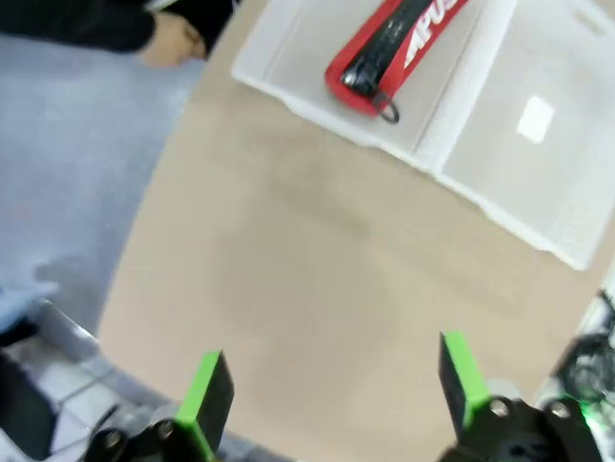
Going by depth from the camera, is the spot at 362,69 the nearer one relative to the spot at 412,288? Yes.
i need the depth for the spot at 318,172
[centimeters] Around 42.5 cm.
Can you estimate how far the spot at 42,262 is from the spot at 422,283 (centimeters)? Around 166.5 cm.
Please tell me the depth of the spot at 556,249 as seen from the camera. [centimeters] Around 35.0 cm.
